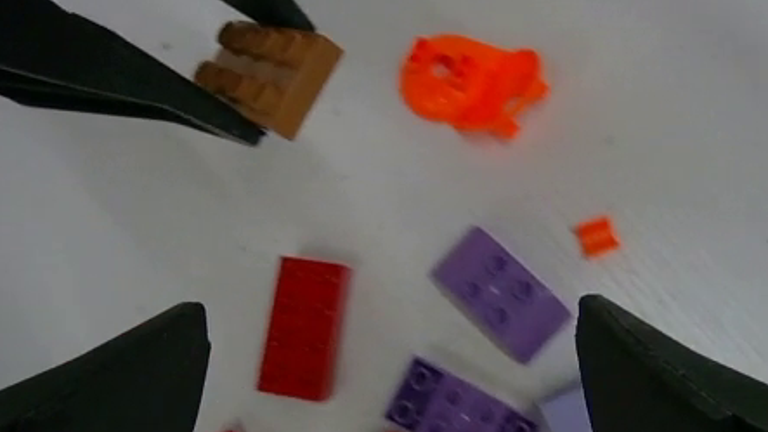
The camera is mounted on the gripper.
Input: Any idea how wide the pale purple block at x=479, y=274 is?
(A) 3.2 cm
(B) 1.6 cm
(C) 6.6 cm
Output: A
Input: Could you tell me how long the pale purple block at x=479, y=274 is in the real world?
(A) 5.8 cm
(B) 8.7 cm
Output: A
